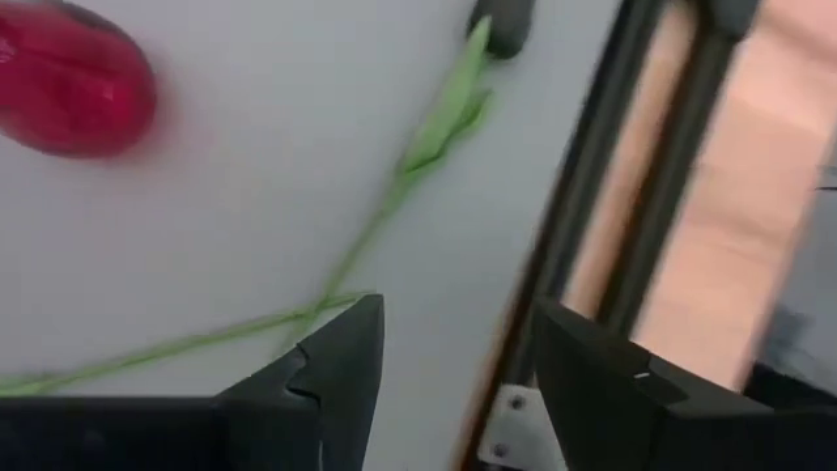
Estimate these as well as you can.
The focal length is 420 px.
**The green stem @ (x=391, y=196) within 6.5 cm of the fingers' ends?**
No

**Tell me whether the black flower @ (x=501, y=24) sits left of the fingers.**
No

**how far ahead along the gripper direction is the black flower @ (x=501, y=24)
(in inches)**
6.1

